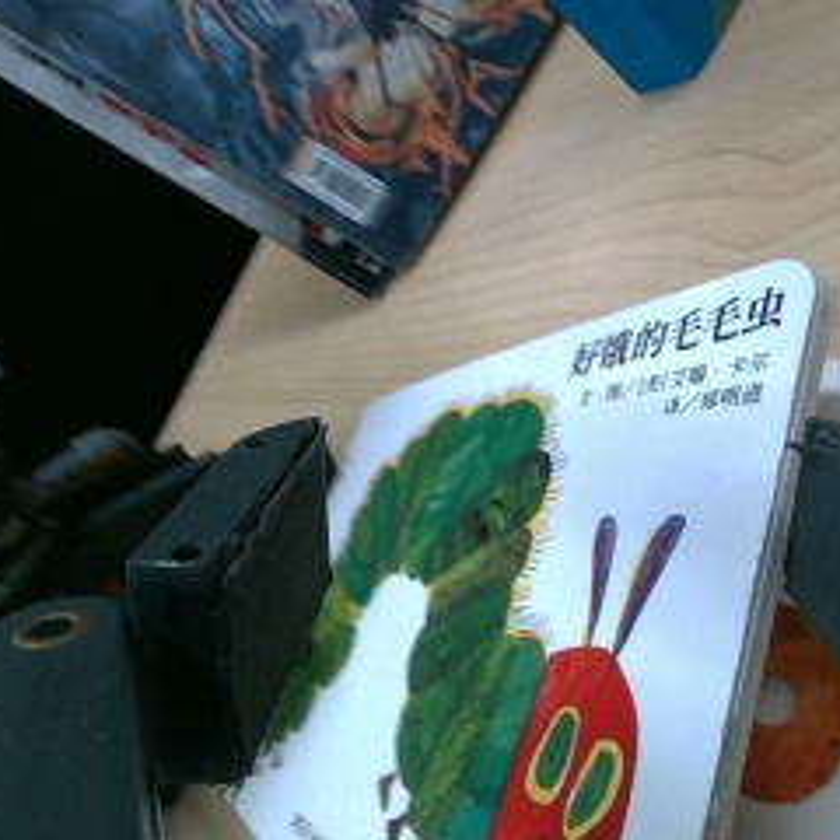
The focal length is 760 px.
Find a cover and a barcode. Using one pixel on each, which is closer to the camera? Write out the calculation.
Cover: pixel (523, 694), depth: about 11.6 cm
Barcode: pixel (330, 180), depth: about 32.4 cm
Compare the depths: 11.6 < 32.4
Closer to the camera: cover
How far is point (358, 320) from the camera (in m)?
0.353
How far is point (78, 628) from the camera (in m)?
0.063
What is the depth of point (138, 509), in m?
0.262
